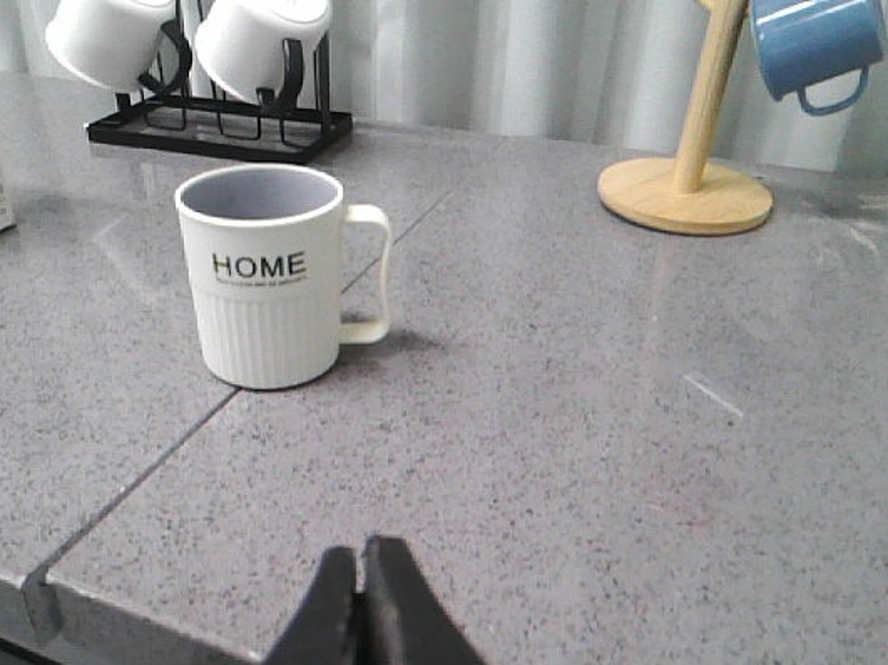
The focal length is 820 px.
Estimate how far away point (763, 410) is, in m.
0.414
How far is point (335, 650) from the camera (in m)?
0.084
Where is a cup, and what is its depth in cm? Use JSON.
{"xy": [260, 224], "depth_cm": 37.3}
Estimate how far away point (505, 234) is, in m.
0.590
